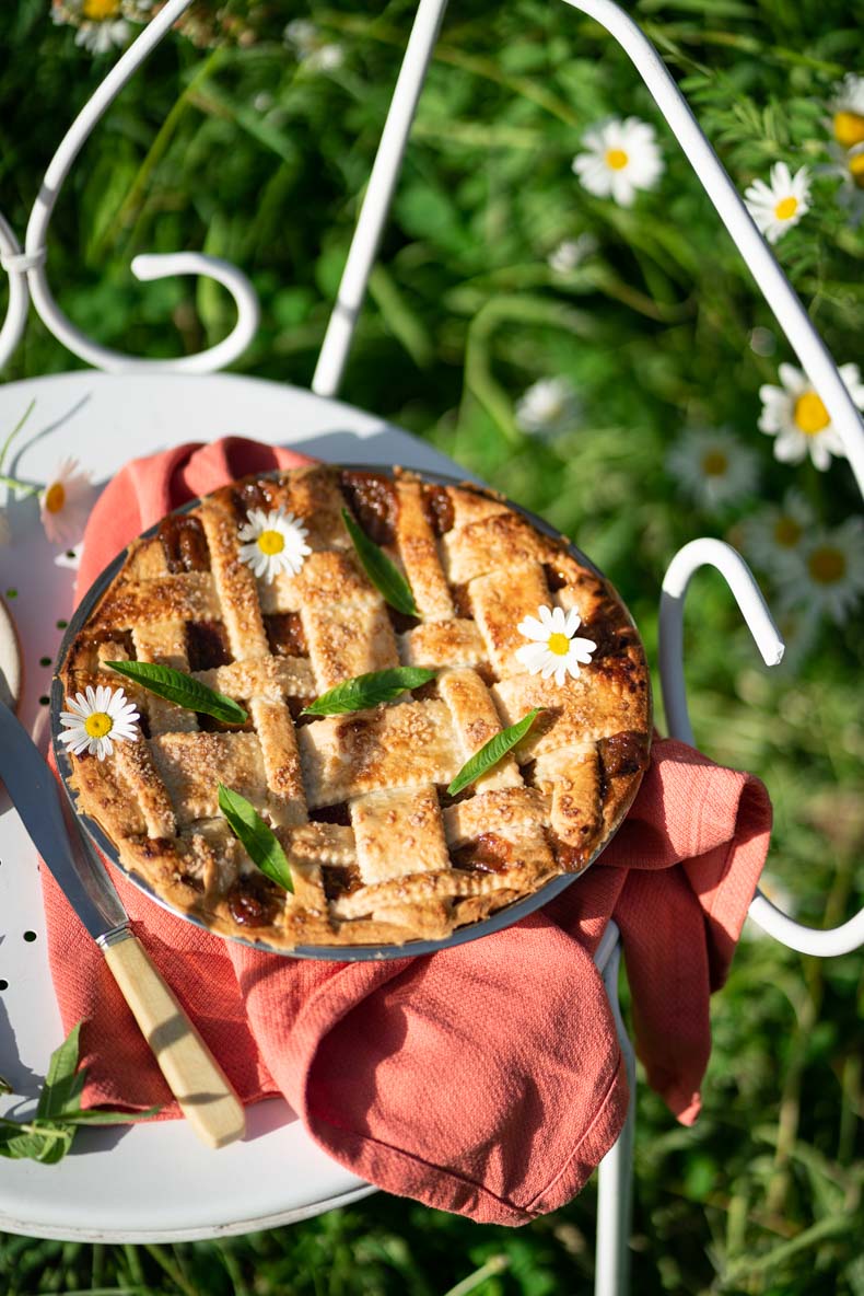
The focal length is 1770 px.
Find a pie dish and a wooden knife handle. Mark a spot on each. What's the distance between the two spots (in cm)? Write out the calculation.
Pie dish: pixel (368, 755), depth ≈ 71.4 cm
Wooden knife handle: pixel (175, 1046), depth ≈ 68.6 cm
Difference in the image plane ≈ 13.3 cm
Depth difference = 71.4 - 68.6 = 2.8 cm
Straight-line distance = √(difference in the image plane² + depth difference²) = √(13.3² + 2.8²) = 13.6 cm
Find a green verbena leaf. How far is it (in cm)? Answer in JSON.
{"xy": [182, 690], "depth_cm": 71.1}
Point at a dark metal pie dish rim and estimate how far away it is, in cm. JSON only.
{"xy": [315, 950], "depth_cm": 66.4}
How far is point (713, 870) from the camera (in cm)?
75.6
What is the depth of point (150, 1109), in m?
0.68
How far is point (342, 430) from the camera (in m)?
0.89
